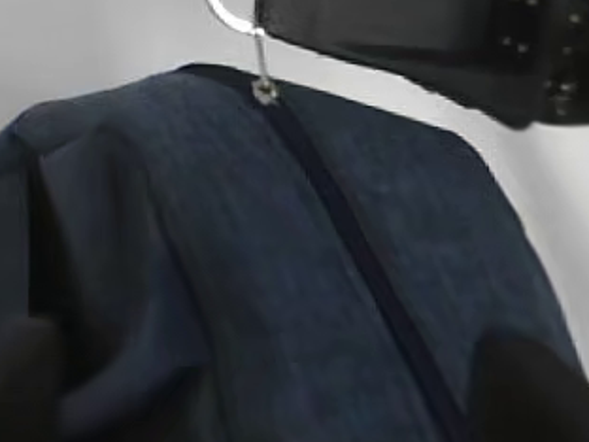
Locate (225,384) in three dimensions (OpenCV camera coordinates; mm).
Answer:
(-12, 28, 163)

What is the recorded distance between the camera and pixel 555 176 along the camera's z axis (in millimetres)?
527

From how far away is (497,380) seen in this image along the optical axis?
110mm

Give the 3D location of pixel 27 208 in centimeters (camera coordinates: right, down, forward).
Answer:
(-6.0, -0.3, 20.5)

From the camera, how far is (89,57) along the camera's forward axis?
386 mm

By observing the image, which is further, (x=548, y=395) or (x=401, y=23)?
(x=401, y=23)

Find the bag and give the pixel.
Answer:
(274,303)

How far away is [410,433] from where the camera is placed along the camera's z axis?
0.166 meters

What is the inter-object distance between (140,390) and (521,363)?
0.084 m

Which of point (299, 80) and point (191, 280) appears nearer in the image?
point (191, 280)

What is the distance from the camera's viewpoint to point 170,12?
0.415 meters

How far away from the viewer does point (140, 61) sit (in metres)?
0.399

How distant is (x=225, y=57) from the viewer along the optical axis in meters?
0.425

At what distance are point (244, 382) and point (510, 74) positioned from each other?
11.6 cm

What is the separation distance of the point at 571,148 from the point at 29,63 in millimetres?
317

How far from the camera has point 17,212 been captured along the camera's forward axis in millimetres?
208

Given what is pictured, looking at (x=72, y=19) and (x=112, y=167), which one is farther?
(x=72, y=19)

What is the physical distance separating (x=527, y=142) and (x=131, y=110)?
0.367m
